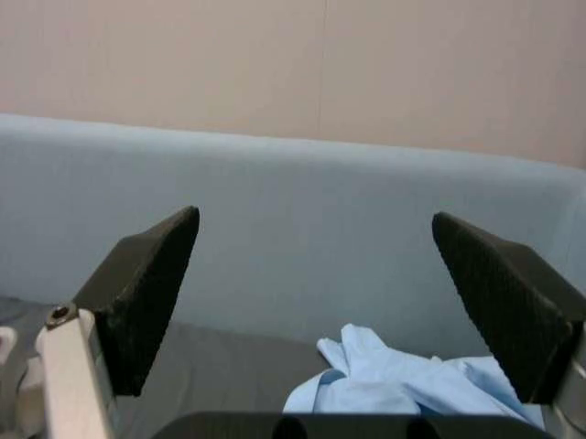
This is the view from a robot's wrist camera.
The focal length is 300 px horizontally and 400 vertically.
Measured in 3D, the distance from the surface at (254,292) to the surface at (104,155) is 370 millimeters.
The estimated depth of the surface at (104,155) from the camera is 601 millimeters.
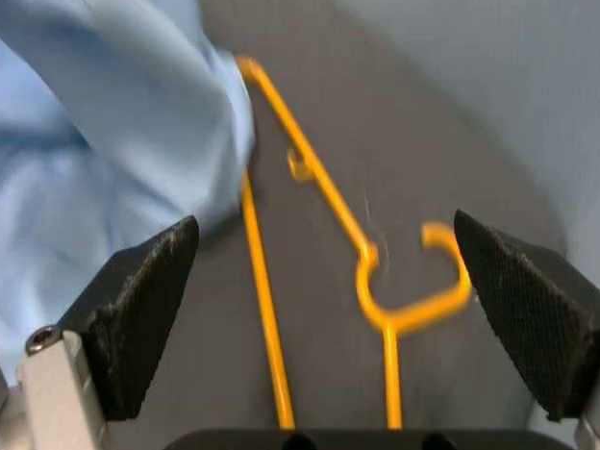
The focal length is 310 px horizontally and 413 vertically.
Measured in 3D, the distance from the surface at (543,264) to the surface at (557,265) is 5 millimeters.
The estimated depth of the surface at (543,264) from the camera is 85 millimeters.
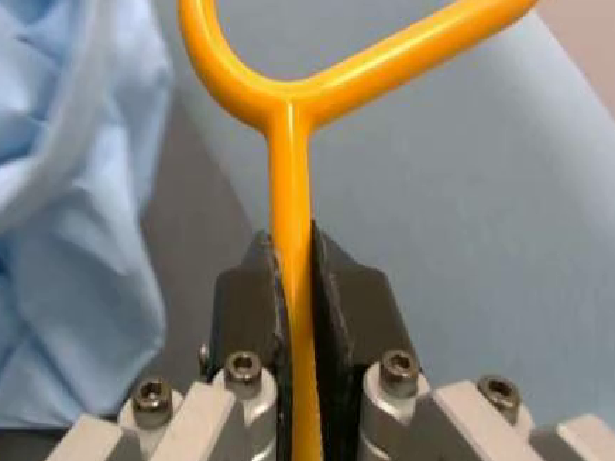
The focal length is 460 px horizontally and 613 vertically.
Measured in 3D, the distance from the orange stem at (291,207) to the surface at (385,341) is 45 millimeters.
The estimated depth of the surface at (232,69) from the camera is 139 millimeters.
